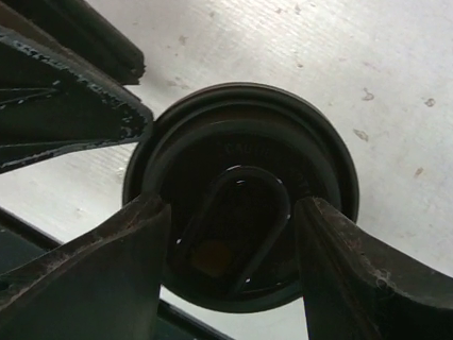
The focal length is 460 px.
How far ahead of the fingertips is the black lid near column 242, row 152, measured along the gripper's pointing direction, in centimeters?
1.7 cm.
